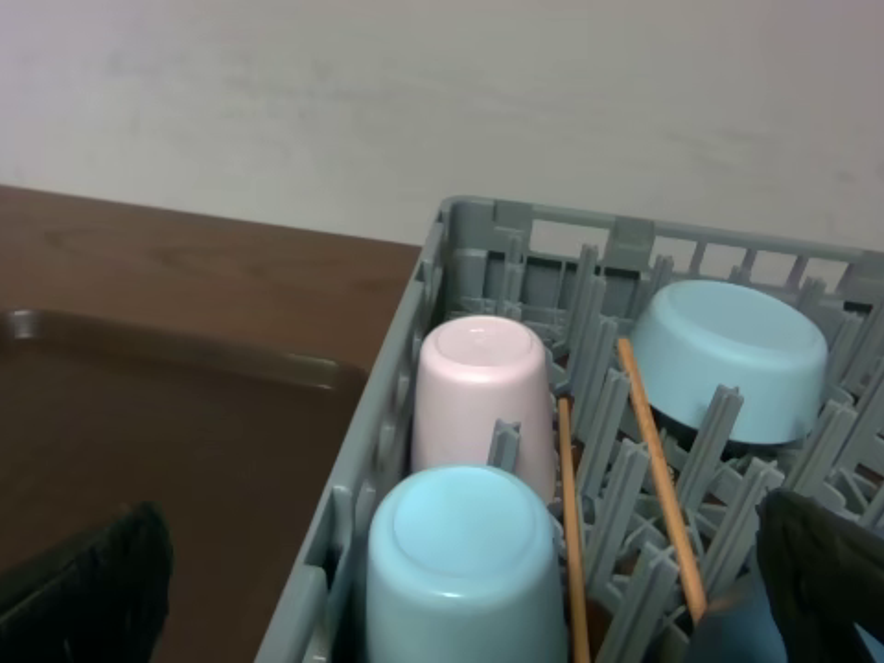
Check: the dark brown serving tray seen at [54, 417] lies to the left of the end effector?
Yes
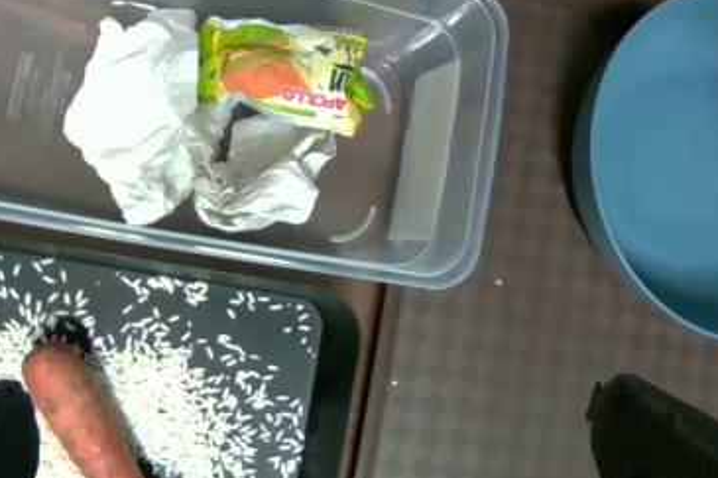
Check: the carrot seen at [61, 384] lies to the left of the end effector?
Yes
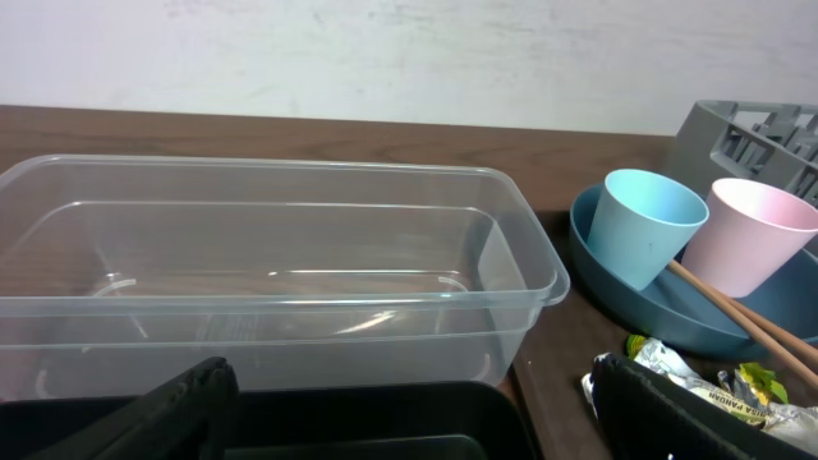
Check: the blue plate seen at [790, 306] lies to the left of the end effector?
No
